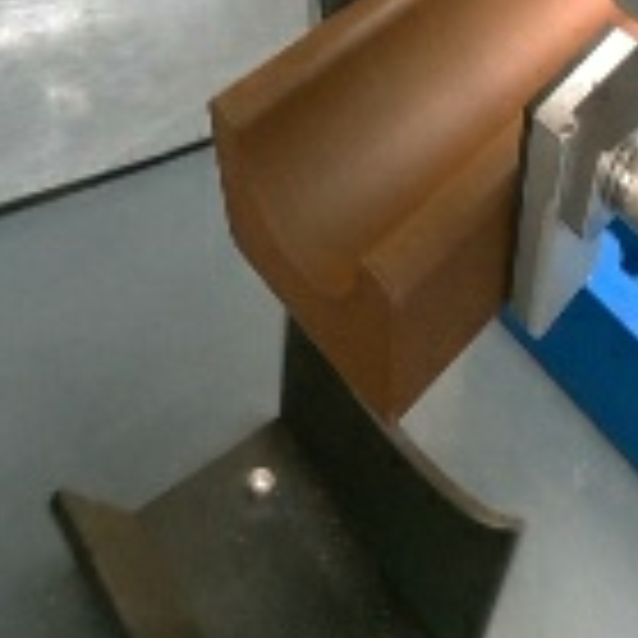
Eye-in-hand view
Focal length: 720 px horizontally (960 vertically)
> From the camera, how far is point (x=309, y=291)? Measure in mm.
about 134 millimetres
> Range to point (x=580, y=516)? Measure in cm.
about 31.9 centimetres
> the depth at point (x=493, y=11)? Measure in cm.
about 15.0 centimetres
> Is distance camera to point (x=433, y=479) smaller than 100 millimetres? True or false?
false
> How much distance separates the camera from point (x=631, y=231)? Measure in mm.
about 370 millimetres
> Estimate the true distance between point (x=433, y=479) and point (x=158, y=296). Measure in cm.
about 18.3 centimetres
